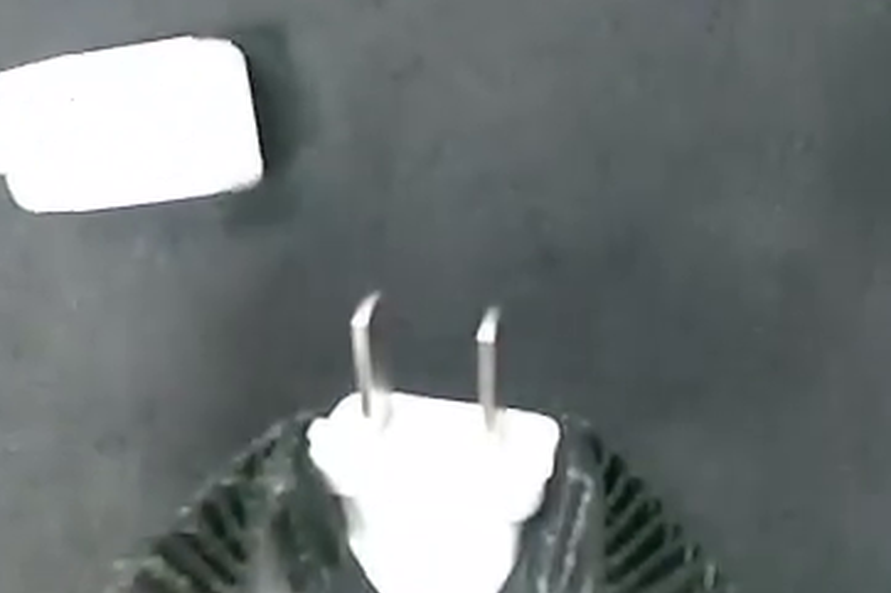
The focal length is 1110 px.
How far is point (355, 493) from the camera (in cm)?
11.7
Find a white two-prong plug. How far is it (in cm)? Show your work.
Pixel: (439, 481)
Edge pixels: (321, 471), (519, 532)
Size in the image = sqrt((519 - 321)^2 + (532 - 471)^2) = 207 px
Physical size ≈ 2.2 cm
Distance from the camera = focal length * physical size / size in the image = 1110 * 2.2 / 207 = 11.8 cm
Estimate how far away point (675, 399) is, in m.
0.240
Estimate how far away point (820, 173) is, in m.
0.225
